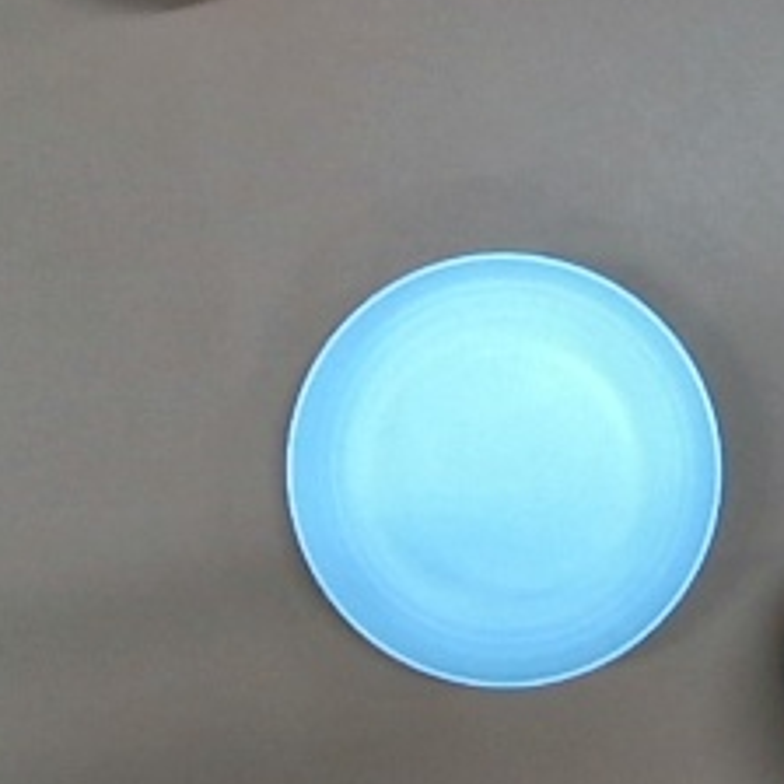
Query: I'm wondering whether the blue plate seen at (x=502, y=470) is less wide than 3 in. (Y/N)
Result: N.
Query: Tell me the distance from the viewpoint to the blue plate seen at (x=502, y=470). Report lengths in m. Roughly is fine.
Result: 0.64 m.
